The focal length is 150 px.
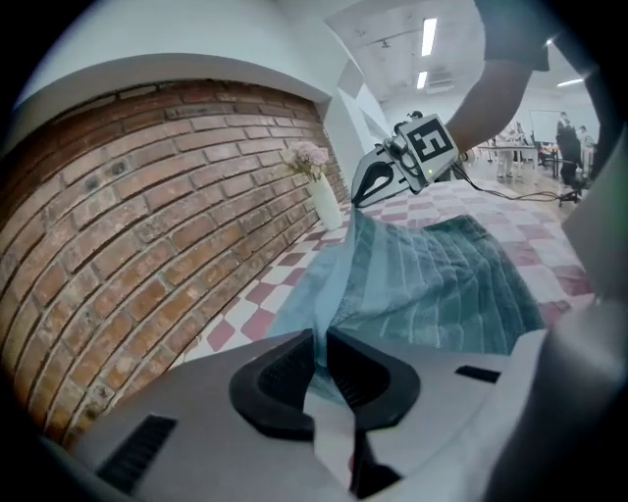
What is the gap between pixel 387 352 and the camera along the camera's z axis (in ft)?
0.21

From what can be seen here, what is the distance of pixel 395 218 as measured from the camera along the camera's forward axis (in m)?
0.41

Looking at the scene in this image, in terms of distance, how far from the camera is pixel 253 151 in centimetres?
43.6

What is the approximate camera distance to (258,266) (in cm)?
44.8

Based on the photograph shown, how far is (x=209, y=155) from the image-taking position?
32.1cm

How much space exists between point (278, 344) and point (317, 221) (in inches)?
25.61

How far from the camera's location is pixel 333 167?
2.851 ft

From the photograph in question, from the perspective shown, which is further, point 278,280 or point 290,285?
point 278,280

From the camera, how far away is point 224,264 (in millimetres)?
363

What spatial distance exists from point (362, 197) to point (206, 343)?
1.462 feet

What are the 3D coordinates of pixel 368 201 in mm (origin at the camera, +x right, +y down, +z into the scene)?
(94, -95, 252)

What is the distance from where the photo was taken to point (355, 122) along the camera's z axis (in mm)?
756

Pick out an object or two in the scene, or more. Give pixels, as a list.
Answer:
- cloth (443, 285)

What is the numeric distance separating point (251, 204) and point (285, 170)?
0.762ft

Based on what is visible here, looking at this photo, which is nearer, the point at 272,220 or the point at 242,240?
the point at 242,240

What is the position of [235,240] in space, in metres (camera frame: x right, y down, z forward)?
(-0.231, -0.038, 0.394)

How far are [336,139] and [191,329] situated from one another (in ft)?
3.92
